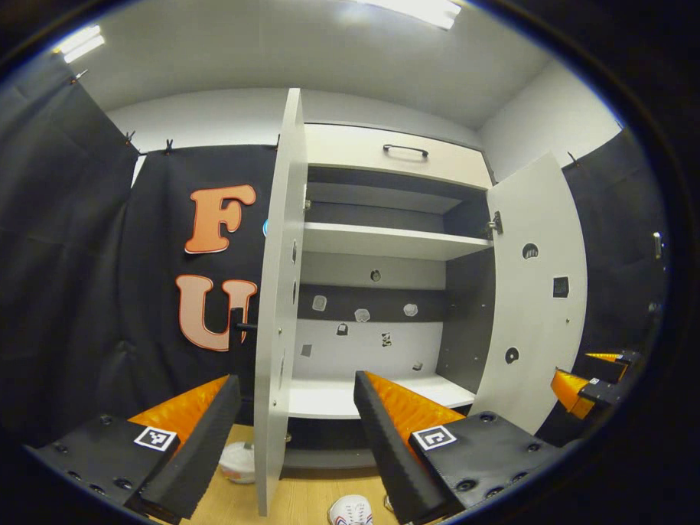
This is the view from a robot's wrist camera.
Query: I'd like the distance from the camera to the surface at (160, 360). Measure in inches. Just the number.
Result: 26.0
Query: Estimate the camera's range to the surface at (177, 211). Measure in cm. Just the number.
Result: 77.4
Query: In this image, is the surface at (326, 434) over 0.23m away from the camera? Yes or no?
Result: Yes
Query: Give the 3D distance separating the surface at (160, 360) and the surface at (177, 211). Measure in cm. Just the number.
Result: 69.4
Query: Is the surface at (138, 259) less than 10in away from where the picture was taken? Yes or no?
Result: No
